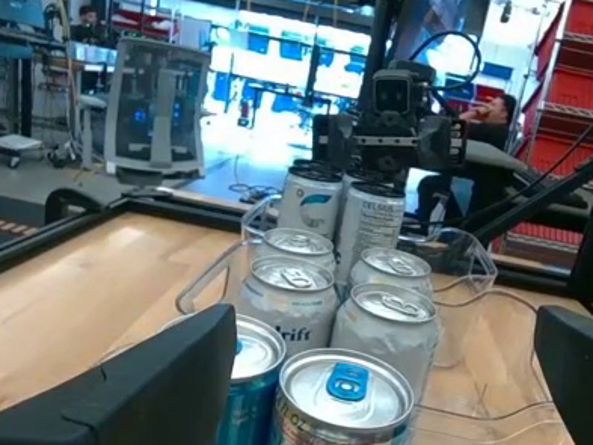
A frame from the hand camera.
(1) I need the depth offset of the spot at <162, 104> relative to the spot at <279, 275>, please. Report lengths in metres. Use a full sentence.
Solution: Measured from the camera, the spot at <162, 104> sits behind the spot at <279, 275> by 2.93 meters.
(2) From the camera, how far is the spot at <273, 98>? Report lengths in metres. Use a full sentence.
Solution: Looking through the camera, the spot at <273, 98> is about 4.39 meters away.
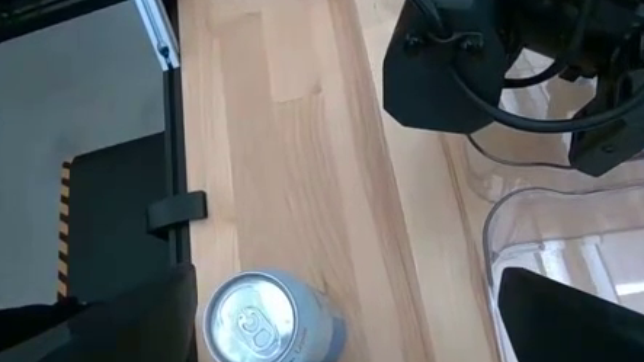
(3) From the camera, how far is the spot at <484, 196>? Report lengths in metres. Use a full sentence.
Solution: Looking through the camera, the spot at <484, 196> is about 0.37 meters away.
